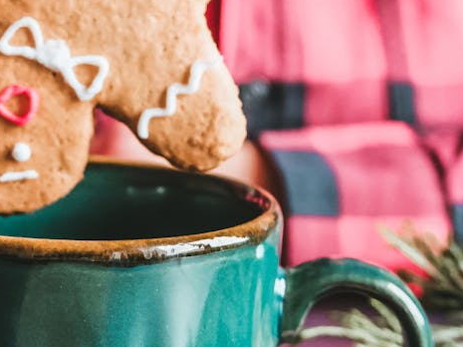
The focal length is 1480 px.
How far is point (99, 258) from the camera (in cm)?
28.3
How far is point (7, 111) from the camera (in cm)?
31.8
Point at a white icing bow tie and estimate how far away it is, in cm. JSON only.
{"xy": [55, 57], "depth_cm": 31.5}
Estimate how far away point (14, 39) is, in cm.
31.6
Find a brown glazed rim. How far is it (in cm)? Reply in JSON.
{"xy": [76, 245], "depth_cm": 28.4}
